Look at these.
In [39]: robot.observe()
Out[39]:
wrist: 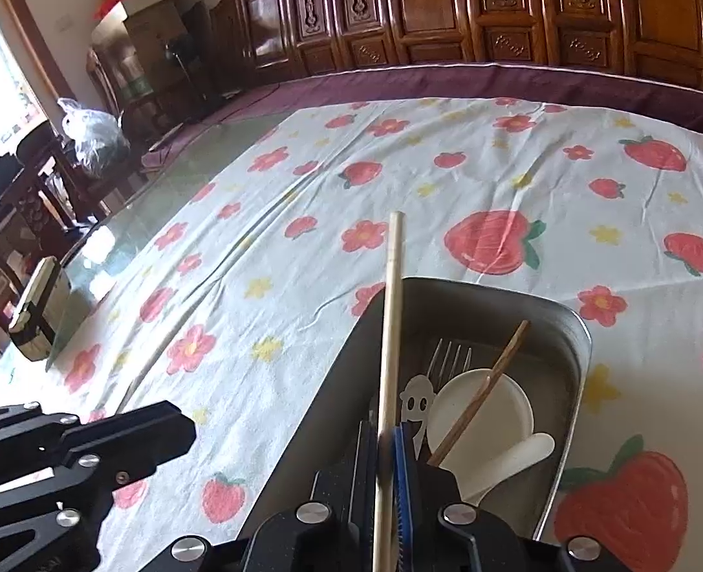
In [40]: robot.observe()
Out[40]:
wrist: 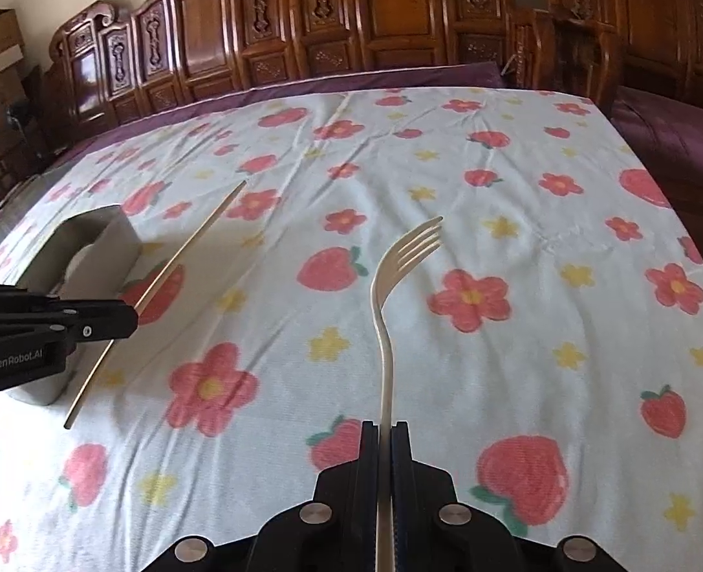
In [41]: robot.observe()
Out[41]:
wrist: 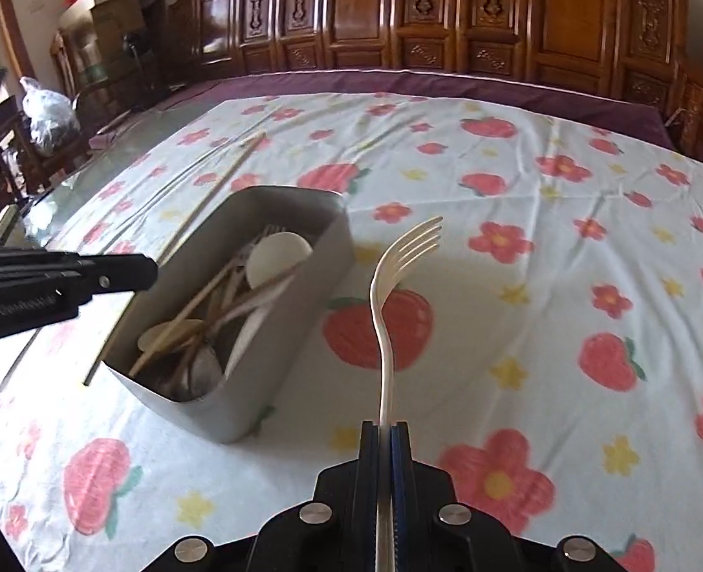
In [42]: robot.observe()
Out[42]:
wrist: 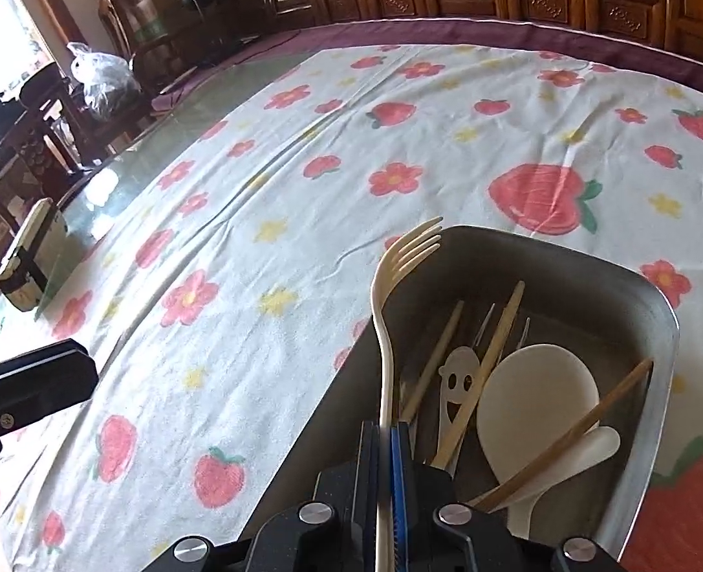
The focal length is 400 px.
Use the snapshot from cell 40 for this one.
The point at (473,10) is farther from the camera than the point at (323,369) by 71.9 centimeters.
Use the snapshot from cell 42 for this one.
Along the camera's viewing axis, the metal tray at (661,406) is 10.5 centimeters out.
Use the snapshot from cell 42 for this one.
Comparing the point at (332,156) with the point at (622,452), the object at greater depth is the point at (332,156).
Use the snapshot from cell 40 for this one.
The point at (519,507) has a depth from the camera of 15.7 centimeters.
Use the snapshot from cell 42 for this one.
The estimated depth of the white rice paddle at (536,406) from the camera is 14.5 centimeters.
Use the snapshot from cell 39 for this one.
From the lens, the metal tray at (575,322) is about 17.3 centimeters away.
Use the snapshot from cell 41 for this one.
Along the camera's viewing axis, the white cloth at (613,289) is 27.6 centimeters out.
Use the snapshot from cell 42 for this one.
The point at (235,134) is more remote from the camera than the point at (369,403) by 30.7 centimeters.
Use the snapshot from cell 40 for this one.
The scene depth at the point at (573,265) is 26.4 centimeters.
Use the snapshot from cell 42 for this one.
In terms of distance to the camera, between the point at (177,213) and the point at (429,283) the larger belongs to the point at (177,213).
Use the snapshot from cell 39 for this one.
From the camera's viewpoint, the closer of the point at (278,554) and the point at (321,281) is the point at (278,554).
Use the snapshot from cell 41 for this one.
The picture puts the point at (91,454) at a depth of 24.2 centimeters.
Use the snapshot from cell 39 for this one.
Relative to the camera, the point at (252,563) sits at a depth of 5.9 centimeters.
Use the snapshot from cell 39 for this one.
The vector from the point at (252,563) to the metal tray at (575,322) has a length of 17.6 centimeters.
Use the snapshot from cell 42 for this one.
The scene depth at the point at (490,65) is 41.0 centimeters.
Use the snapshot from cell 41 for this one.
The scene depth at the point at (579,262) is 30.3 centimeters.
